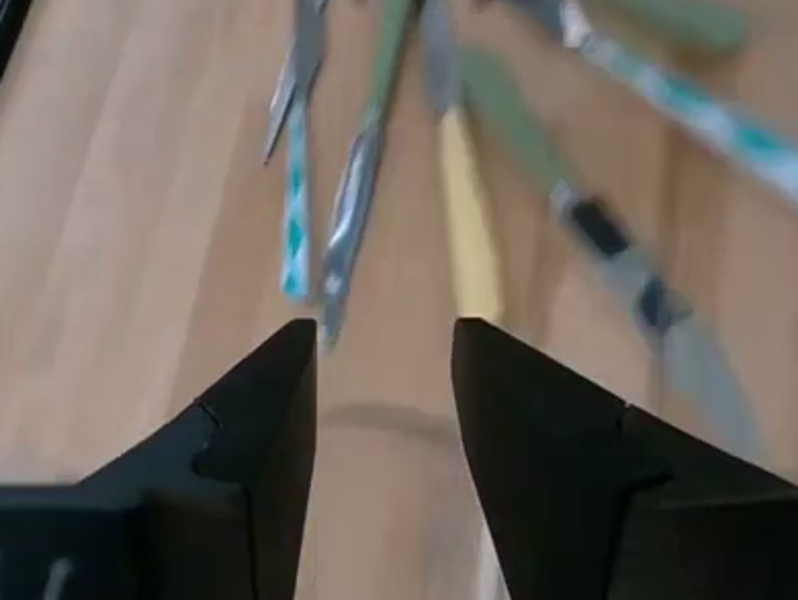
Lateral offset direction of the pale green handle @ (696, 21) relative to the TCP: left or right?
right
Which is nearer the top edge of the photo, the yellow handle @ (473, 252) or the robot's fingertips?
The yellow handle @ (473, 252).
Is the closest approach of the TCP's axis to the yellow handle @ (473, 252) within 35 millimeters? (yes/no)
No.
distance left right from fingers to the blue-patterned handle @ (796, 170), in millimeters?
162 to the right
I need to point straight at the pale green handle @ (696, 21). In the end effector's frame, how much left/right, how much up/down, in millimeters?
150 to the right, 49 up
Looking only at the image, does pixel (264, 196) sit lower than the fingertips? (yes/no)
No.
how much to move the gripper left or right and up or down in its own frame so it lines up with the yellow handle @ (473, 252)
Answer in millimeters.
56 to the right, 50 down
